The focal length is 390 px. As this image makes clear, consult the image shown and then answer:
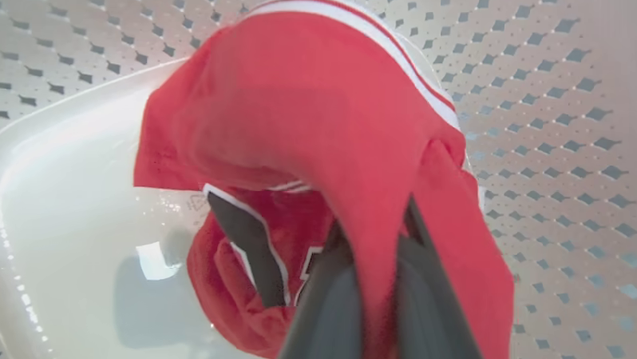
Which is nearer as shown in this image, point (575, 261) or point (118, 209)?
point (575, 261)

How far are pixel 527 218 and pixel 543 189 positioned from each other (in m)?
0.021

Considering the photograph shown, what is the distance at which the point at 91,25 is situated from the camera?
5.97 inches

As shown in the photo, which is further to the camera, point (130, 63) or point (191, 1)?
point (130, 63)

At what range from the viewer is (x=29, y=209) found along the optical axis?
20.4cm

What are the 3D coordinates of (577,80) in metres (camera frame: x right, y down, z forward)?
(0.100, -0.038, 0.134)

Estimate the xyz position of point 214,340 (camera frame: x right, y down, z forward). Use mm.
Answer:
(-53, 83, 217)

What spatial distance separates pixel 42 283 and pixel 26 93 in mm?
90

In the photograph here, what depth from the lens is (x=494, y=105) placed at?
0.180 meters

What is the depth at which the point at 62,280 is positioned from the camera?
208 mm

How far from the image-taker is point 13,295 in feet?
0.660

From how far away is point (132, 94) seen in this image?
0.200m

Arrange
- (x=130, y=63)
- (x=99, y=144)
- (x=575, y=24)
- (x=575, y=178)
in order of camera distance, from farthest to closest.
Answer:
(x=99, y=144)
(x=130, y=63)
(x=575, y=178)
(x=575, y=24)

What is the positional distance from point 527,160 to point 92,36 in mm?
190

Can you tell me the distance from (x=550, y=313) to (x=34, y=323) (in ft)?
0.790

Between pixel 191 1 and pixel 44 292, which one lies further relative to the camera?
pixel 44 292

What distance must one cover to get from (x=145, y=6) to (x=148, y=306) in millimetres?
143

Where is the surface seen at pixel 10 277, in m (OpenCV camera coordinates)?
(-0.140, 0.045, 0.201)

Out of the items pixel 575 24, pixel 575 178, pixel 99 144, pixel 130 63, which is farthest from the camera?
pixel 99 144

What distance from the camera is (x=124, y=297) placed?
0.212 metres

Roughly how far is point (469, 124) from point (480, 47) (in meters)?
0.045

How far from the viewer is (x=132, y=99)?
0.201 metres

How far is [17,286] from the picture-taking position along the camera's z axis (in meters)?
0.202
